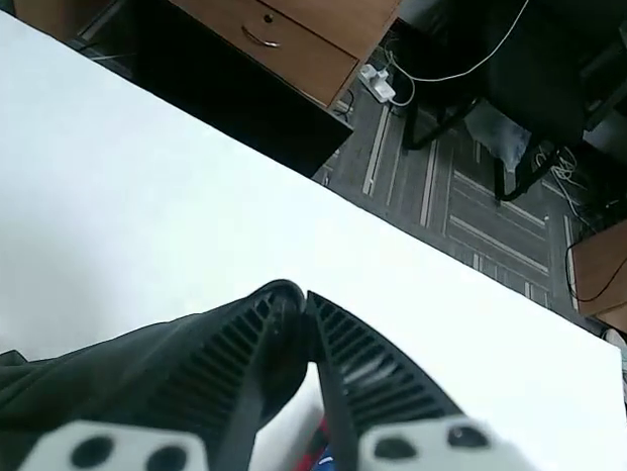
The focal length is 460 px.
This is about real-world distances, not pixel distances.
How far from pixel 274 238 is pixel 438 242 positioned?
48.96 inches

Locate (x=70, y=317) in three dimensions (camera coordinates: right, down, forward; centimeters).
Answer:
(-17.1, 5.8, 32.2)

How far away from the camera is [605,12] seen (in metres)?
1.588

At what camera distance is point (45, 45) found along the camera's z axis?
415 mm

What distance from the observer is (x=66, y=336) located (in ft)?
1.035

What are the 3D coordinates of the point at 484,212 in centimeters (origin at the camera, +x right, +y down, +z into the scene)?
(64.7, -8.6, 174.2)

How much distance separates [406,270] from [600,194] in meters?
2.092

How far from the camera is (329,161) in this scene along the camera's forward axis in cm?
153.7

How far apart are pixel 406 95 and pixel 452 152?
0.986ft

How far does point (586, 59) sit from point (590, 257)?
0.746 meters

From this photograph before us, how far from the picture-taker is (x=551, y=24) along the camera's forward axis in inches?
68.28

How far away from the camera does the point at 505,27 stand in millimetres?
1569

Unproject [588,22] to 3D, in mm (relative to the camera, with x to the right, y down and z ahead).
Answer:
(979, -758, 1627)

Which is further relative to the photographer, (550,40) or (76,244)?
(550,40)

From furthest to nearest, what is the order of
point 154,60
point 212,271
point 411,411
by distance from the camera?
point 154,60 > point 212,271 > point 411,411

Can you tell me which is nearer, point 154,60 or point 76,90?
point 76,90

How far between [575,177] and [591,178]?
108 millimetres

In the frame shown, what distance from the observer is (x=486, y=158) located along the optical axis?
1.902 metres

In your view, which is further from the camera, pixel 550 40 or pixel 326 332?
pixel 550 40

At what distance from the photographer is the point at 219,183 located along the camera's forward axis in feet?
1.386

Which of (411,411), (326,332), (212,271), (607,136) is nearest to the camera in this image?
(411,411)

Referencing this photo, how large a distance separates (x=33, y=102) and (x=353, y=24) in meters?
0.986

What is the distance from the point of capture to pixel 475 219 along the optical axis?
1.702 metres
